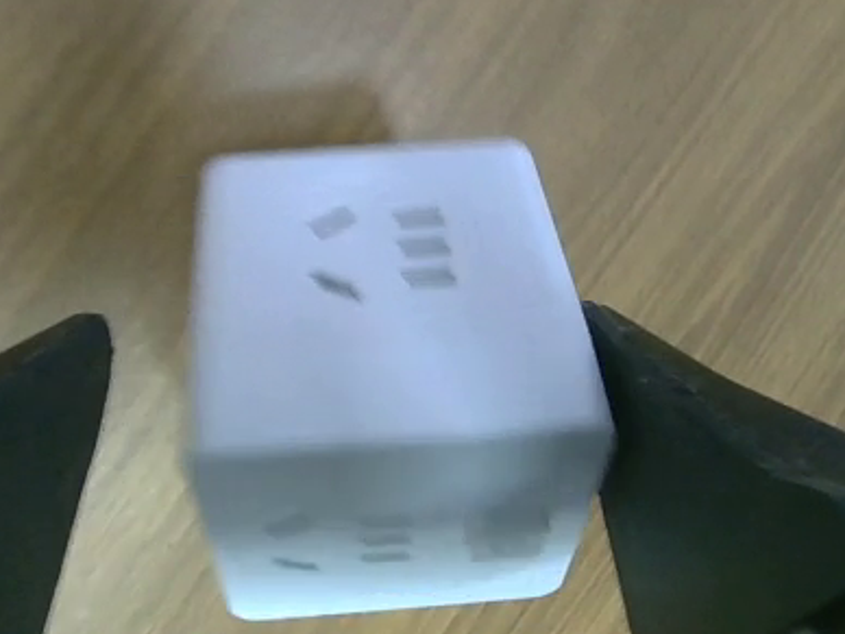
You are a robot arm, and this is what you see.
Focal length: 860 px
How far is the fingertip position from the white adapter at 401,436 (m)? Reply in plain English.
The white adapter at 401,436 is located 0.04 metres from the end effector's fingertips.
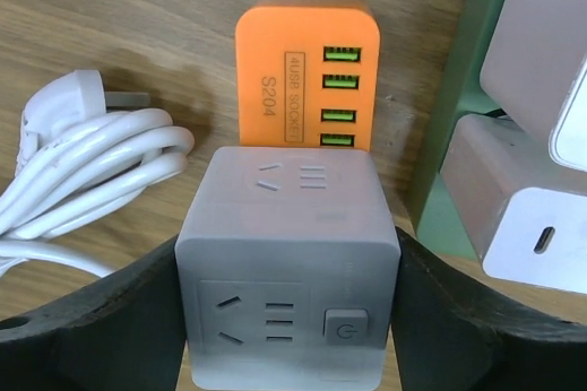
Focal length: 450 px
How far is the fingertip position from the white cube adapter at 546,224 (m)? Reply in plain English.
The white cube adapter at 546,224 is located 0.08 metres from the end effector's fingertips.
